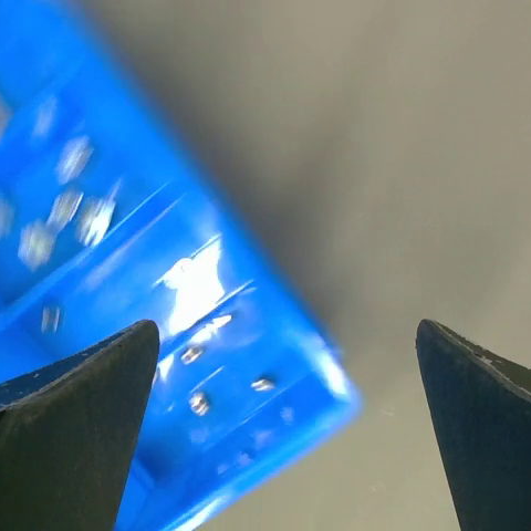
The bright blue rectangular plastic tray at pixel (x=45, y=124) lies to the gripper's left.
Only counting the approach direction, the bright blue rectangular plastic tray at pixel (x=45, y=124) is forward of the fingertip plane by 207 millimeters.
